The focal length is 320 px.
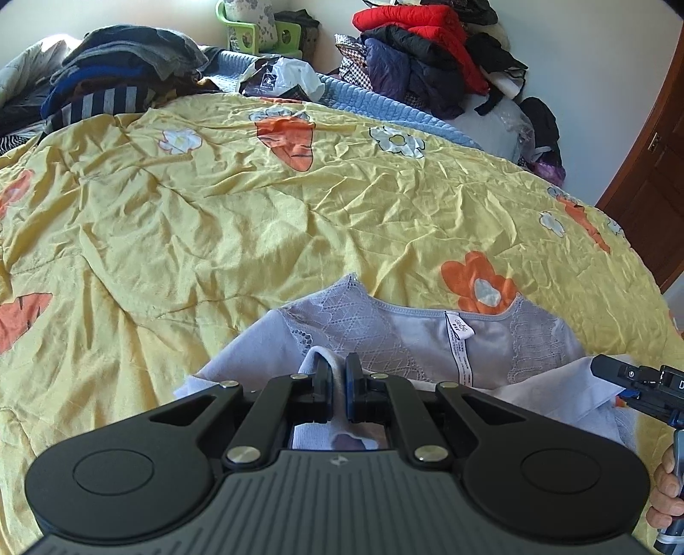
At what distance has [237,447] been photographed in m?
0.06

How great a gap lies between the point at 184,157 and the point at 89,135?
0.17 metres

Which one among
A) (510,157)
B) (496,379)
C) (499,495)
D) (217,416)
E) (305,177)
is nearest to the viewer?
(499,495)

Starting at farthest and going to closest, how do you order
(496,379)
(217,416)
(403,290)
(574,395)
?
(403,290), (496,379), (574,395), (217,416)

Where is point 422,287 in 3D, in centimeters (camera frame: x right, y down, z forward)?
(7.1, 0.3, 26.6)

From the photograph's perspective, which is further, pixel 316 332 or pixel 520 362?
pixel 520 362

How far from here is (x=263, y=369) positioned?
0.18 m

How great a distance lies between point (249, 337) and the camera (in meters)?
0.19

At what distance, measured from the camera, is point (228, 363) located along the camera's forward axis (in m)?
0.17

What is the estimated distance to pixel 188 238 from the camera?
0.781 ft

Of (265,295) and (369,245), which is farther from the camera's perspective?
(369,245)

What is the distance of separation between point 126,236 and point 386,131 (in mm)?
413

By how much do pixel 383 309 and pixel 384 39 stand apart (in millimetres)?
1396

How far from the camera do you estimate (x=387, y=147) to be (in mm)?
451

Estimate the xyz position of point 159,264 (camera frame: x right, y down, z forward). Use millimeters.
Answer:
(-134, -15, 214)

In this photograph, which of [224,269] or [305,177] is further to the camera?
[305,177]

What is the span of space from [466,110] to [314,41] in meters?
1.33

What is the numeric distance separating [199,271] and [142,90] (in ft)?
1.29

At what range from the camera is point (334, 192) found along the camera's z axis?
1.084 feet

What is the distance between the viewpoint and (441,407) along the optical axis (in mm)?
84

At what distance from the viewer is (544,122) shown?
52.05 inches

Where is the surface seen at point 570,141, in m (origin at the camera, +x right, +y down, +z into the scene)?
(1.384, -0.850, 1.386)

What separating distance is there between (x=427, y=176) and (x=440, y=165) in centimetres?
5.9
